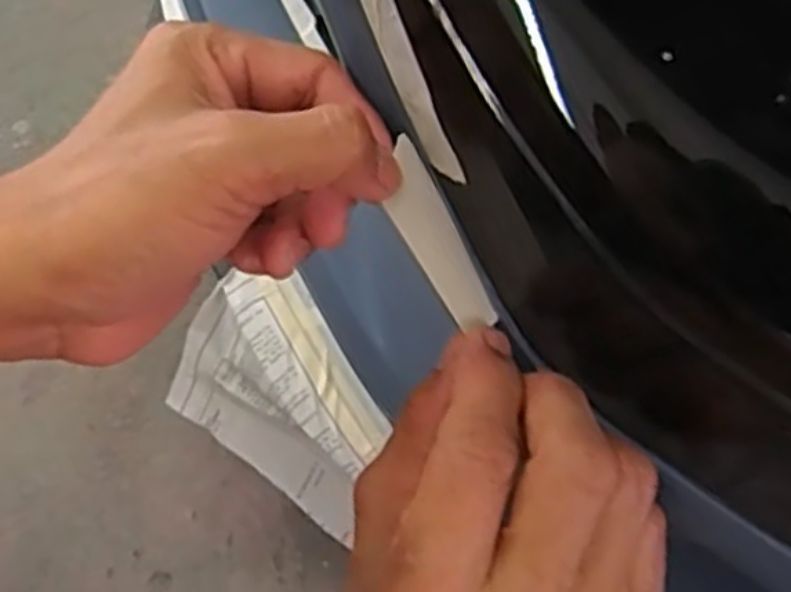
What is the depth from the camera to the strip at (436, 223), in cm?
27.3
